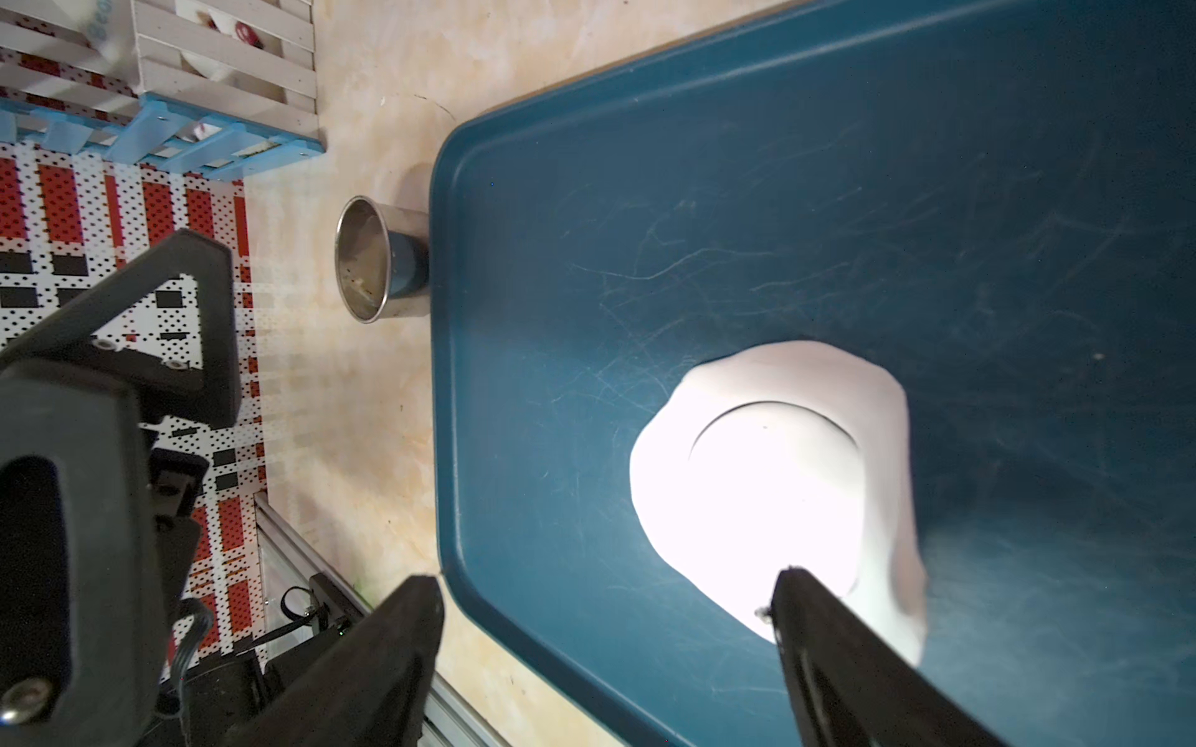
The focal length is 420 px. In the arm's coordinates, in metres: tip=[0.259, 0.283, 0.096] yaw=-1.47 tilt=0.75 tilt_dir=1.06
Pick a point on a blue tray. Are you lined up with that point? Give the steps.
Blue tray: at (907, 180)
Spot straight below the gripper: (725, 505)
Gap right in the picture: about 0.050 m
Gap up in the picture: about 0.098 m
Picture right, in the arm's axes = (cos(yaw), sin(yaw)) = (cos(-1.47), sin(-1.47)) = (0.101, -0.995)
Picture up, in the arm's axes = (-sin(yaw), cos(yaw)) = (0.995, 0.101)
Move = gap right * picture right + gap up * picture up = 0.050 * (0.101, -0.995) + 0.098 * (0.995, 0.101) = (0.103, -0.040) m
Goal = tip + move = (0.259, 0.283) + (0.103, -0.040) = (0.362, 0.243) m
Length of the move = sqrt(0.103^2 + (-0.040)^2) = 0.110 m
Lined up (within 0.02 m)? 0.110 >= 0.02, so no
